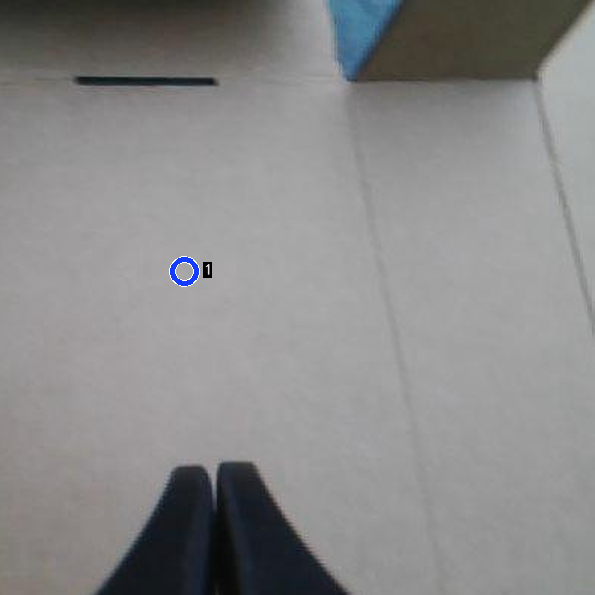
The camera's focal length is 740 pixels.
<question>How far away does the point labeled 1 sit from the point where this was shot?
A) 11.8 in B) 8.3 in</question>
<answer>A)</answer>
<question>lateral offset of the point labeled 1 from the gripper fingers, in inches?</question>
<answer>Left by 0.3 in</answer>
